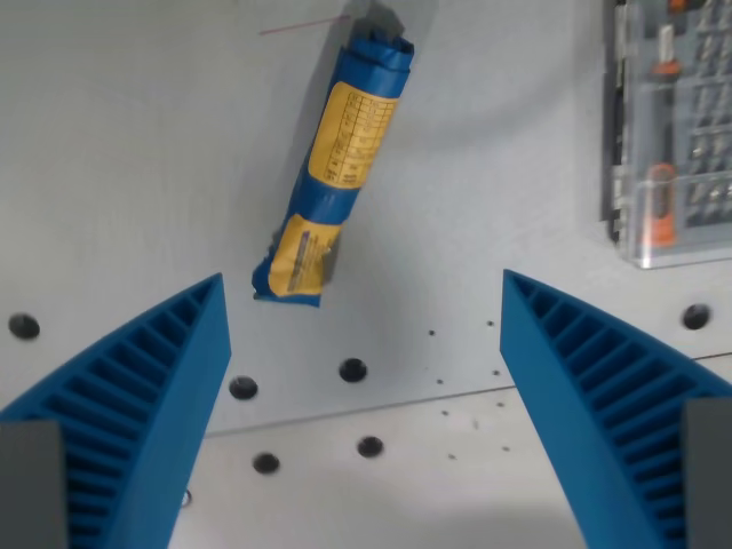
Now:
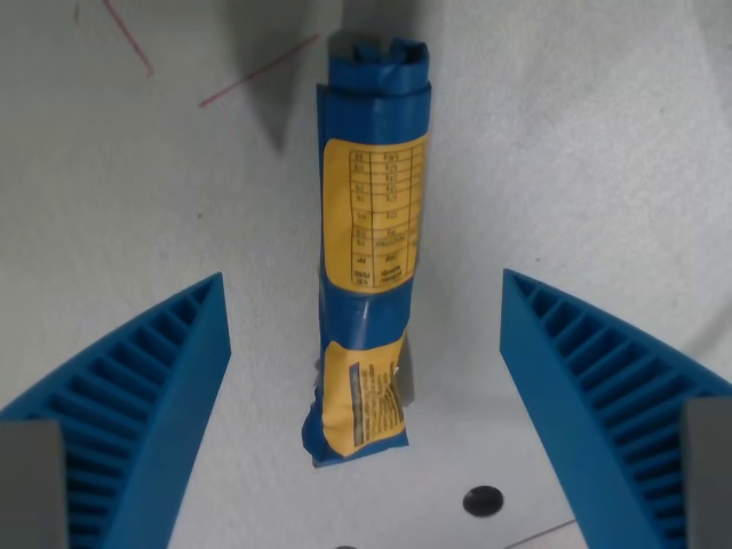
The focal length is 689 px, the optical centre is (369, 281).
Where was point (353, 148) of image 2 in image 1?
[353, 91]
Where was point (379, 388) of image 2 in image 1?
[316, 253]
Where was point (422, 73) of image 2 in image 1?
[407, 61]
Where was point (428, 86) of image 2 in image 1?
[408, 70]
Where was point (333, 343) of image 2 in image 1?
[296, 215]
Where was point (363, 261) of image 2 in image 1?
[335, 164]
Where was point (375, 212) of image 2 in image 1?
[354, 135]
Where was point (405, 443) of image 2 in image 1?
[317, 305]
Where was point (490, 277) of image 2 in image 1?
[406, 210]
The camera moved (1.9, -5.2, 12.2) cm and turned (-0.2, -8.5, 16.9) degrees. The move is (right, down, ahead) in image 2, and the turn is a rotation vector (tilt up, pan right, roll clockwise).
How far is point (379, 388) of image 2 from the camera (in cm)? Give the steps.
In image 1: (316, 253)
Lens distortion: small
Corrected for the turn = (316, 253) rotated by (0.2, 8.5, -16.9) degrees = (411, 252)
Shift in y = 252 − 388 = -136 px
Pixels from centre = 252 − 281 = -29 px
Depth = (focal length × move down − pixels from centre × move ahead) / shift = (689 × (-5.2) − (-29) × 12.2) / (-136) = (-3582.8 − (-353.8)) / (-136) = -3229 / (-136) = 23.7 cm
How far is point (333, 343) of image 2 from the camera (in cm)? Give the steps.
In image 1: (296, 215)
Lens distortion: small
Corrected for the turn = (296, 215) rotated by (0.2, 8.5, -16.9) degrees = (381, 222)
Shift in y = 222 − 343 = -121 px
Pixels from centre = 222 − 281 = -59 px
Depth = (focal length × move down − pixels from centre × move ahead) / shift = (689 × (-5.2) − (-59) × 12.2) / (-121) = (-3582.8 − (-719.8)) / (-121) = -2863 / (-121) = 23.7 cm
